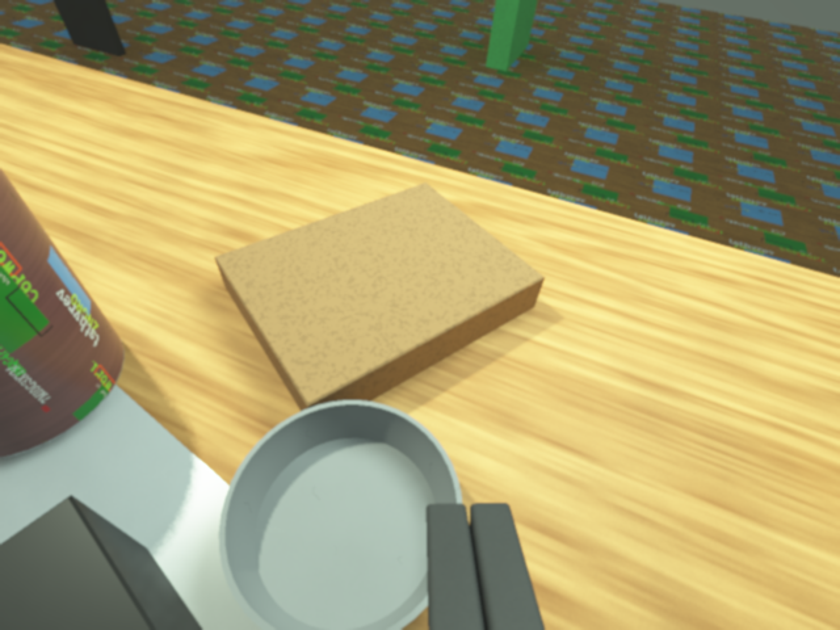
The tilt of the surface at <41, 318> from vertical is 0 deg.
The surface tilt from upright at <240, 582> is 15 deg.
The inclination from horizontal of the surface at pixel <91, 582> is 0 deg.
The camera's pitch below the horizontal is 48 deg.
